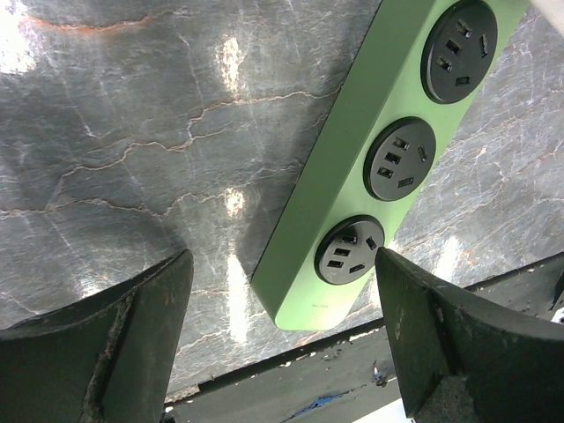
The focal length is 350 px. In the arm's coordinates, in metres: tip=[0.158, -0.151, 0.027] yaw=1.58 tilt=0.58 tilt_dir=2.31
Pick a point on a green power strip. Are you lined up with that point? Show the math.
Green power strip: pixel (382, 92)
Where the gripper would land: (263, 231)
Error right in the image: about 0.040 m
Error up in the image: about 0.066 m
Image right, in the arm's axes = (cos(yaw), sin(yaw)) = (cos(1.58), sin(1.58)) = (-0.009, 1.000)
Image up, in the arm's axes = (-sin(yaw), cos(yaw)) = (-1.000, -0.009)
Move = error right * image right + error up * image up = 0.040 * (-0.009, 1.000) + 0.066 * (-1.000, -0.009) = (-0.066, 0.039) m
Target = tip + move = (0.158, -0.151) + (-0.066, 0.039) = (0.092, -0.112) m
Length of the move = sqrt((-0.066)^2 + 0.039^2) = 0.077 m
Lined up (within 0.02 m)? 0.077 >= 0.02, so no
